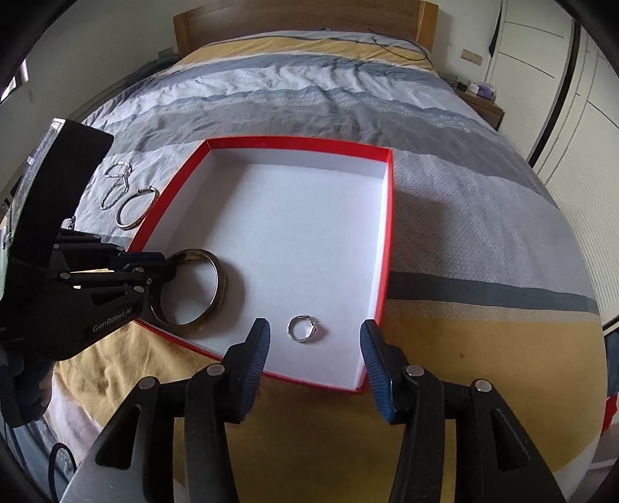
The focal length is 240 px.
What's the camera depth reading for pixel (x=354, y=210)?
[A] 155 mm [B] 217 mm
[B] 217 mm
does pixel (x=512, y=253) sit further than 330 mm away from the lens
[A] No [B] Yes
[A] No
How much distance separates the camera from pixel (x=316, y=74)?
[A] 519 mm [B] 940 mm
[A] 519 mm
